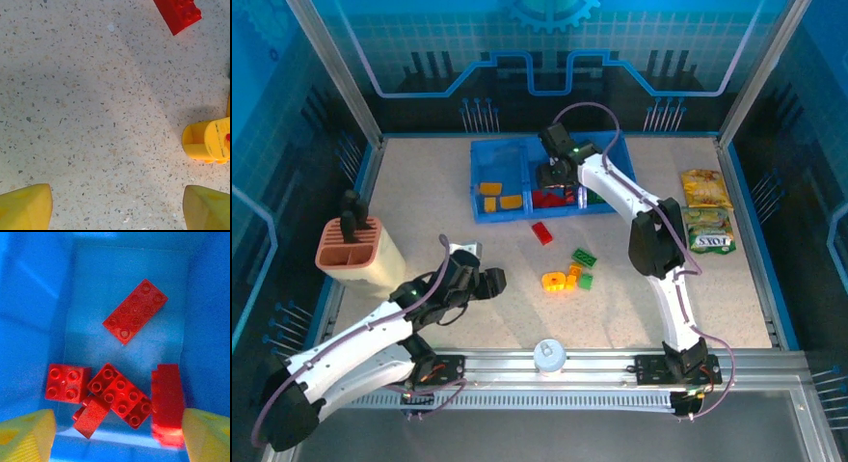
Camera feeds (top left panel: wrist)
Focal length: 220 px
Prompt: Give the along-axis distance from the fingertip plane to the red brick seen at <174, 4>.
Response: 18.8 centimetres

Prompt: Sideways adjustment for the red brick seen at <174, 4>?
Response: 5.8 centimetres right

